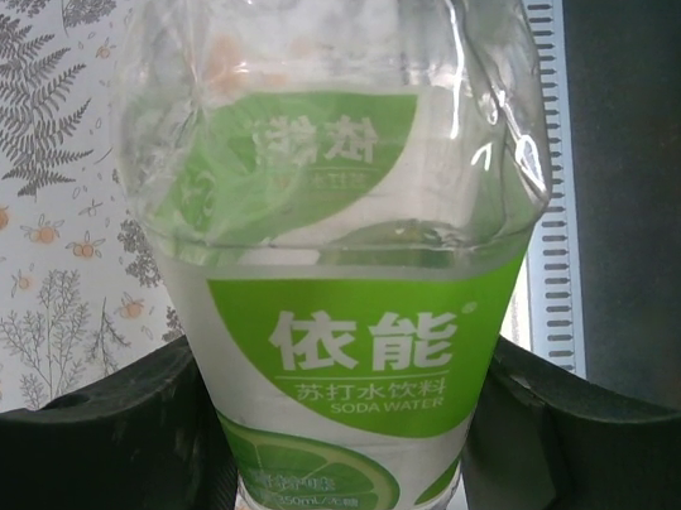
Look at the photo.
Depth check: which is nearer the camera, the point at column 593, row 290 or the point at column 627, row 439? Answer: The point at column 627, row 439
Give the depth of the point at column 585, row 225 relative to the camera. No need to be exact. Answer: 38 cm
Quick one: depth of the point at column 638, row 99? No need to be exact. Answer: 38 cm
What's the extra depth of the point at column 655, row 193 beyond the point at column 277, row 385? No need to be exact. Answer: 30 cm
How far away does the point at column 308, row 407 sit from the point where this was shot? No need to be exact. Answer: 8 cm
